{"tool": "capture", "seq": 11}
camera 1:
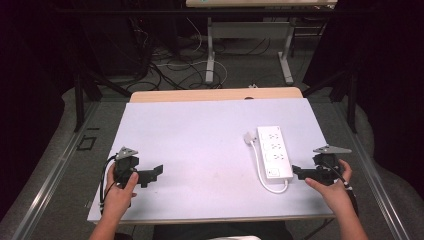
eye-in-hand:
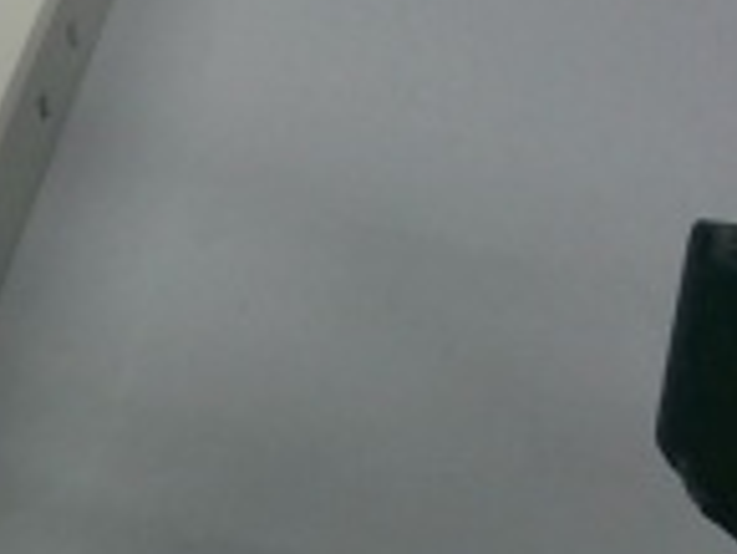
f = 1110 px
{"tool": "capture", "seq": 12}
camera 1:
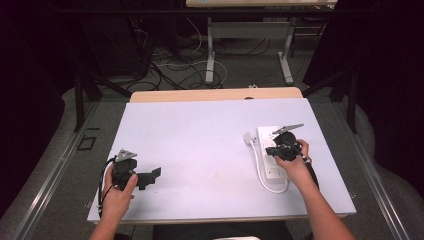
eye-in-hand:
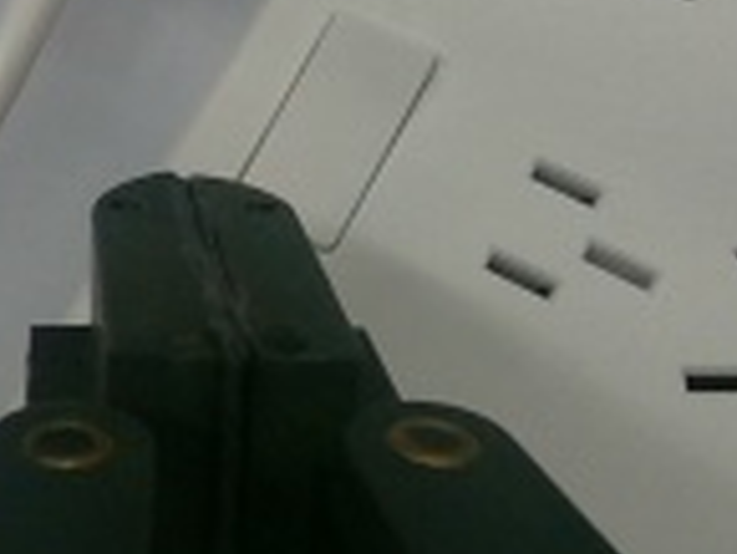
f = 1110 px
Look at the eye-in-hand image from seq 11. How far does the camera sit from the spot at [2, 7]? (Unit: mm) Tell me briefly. 141 millimeters or so.
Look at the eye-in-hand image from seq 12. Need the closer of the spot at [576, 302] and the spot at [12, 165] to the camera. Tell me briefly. Closer: the spot at [576, 302]
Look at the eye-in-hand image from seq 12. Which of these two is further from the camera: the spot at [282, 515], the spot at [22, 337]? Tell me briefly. It would be the spot at [22, 337].
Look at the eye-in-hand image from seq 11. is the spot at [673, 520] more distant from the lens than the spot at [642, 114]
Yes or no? No
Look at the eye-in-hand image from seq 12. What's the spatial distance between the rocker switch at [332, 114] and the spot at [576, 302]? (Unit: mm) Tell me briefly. Roughly 35 millimeters in a straight line.
